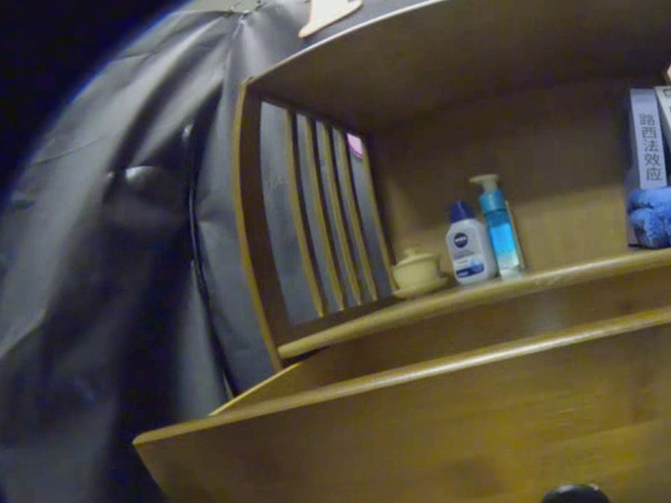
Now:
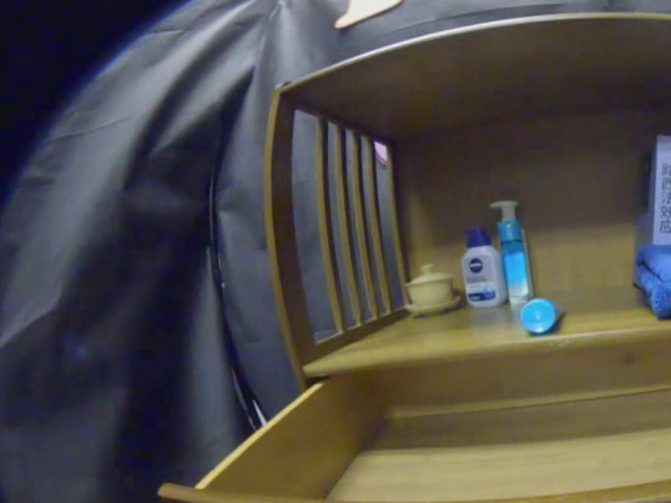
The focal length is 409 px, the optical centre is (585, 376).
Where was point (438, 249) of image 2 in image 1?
[421, 232]
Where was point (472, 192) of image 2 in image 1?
[450, 174]
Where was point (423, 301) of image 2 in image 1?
[409, 282]
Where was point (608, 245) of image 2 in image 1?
[596, 209]
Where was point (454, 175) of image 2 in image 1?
[431, 158]
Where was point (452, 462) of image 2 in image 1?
hidden
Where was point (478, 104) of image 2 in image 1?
[445, 84]
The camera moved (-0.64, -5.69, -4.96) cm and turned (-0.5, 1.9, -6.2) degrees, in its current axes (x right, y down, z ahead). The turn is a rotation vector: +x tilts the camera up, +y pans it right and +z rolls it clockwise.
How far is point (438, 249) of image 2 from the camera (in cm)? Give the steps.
Match in image 1: (421, 232)
Lens distortion: too large to triangulate
Depth by eye: about 65.8 cm
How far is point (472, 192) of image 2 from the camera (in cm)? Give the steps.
Match in image 1: (450, 174)
Lens distortion: too large to triangulate
Depth by eye: about 62.0 cm
